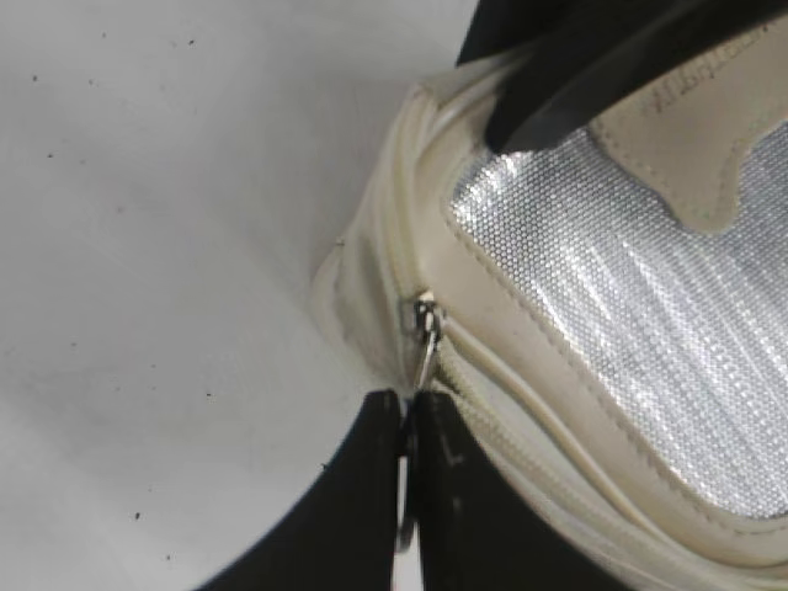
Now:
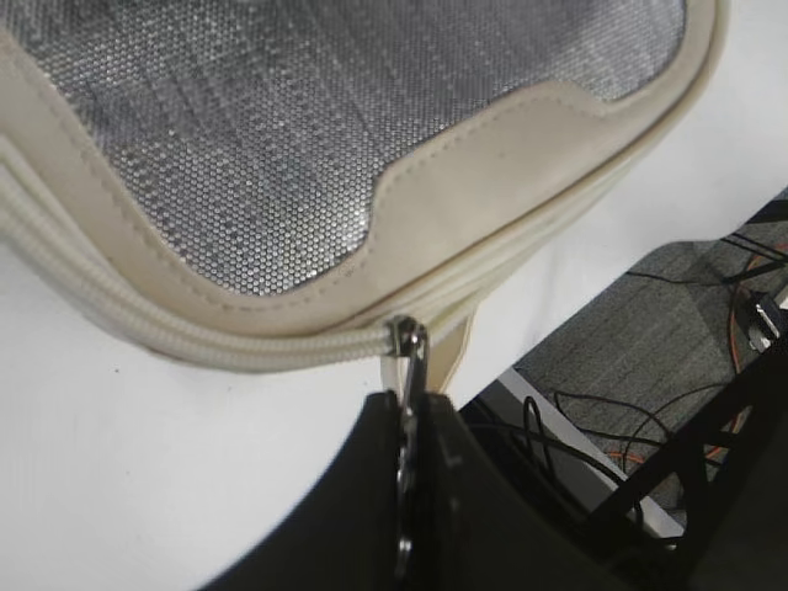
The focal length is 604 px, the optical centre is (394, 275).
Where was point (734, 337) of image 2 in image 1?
out of view
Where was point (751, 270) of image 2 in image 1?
out of view
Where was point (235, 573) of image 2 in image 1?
on the gripper
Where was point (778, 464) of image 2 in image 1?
out of view
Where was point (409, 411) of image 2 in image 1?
on the gripper
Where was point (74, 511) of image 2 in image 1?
out of view
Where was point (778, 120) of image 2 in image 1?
out of view
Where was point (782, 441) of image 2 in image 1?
out of view
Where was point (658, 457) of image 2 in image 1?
out of view
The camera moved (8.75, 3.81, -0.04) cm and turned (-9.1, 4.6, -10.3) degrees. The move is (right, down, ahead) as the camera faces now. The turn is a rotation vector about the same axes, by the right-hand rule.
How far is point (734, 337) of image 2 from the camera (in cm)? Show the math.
Same point in image 1: out of view, so can't triangulate
Depth ≈ 173.9 cm
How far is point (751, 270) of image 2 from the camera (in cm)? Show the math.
Same point in image 1: out of view, so can't triangulate
Depth ≈ 178.9 cm
